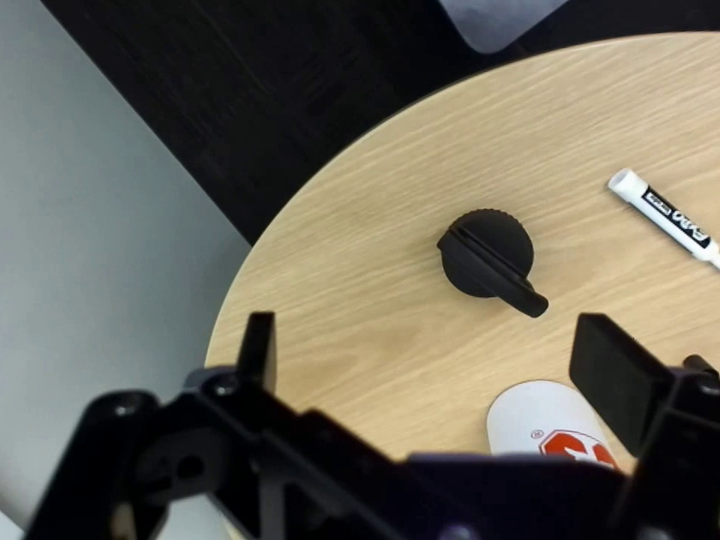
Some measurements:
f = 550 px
What depth would a depth sensor at the camera report for the wall seen at x=6, y=187, in cm?
Answer: 70.0
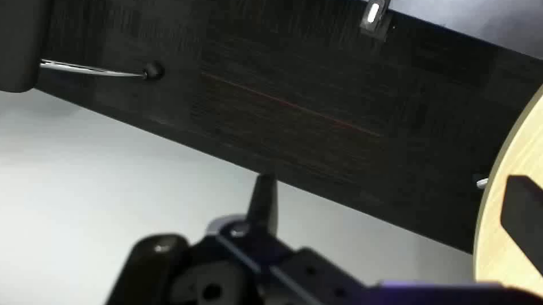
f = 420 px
What depth would a depth sensor at the camera report for the spot at x=401, y=176, in cm?
Answer: 115.4
